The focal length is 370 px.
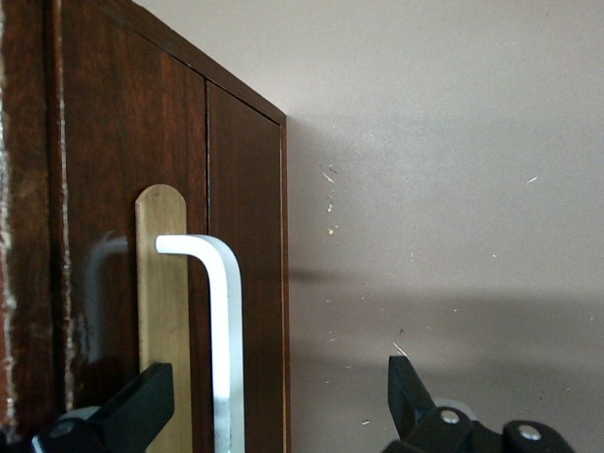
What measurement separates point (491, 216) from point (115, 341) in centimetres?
23.5

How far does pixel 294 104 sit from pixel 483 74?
137mm

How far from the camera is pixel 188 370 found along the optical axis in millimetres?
161

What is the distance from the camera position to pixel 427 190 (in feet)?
0.86

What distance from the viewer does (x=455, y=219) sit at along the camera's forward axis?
0.845 ft

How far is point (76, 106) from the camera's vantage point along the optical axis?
11.6cm

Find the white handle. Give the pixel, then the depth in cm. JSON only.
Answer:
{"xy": [225, 330], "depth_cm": 13.6}

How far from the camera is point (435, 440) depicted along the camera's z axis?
3.75 inches

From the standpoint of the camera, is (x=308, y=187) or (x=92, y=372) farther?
(x=308, y=187)

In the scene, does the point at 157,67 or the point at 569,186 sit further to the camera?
the point at 569,186

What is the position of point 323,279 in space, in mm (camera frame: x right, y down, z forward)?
(14, 39, 289)

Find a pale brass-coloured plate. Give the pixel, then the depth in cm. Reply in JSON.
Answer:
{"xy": [162, 302], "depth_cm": 14.8}

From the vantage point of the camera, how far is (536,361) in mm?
244

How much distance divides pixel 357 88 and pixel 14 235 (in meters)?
0.24

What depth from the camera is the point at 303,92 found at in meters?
0.29

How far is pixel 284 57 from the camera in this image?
0.955 ft

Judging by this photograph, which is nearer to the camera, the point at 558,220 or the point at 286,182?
the point at 558,220

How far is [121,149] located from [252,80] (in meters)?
0.19

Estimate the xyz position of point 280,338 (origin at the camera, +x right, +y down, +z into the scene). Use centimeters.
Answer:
(-1.9, 8.3, 28.3)
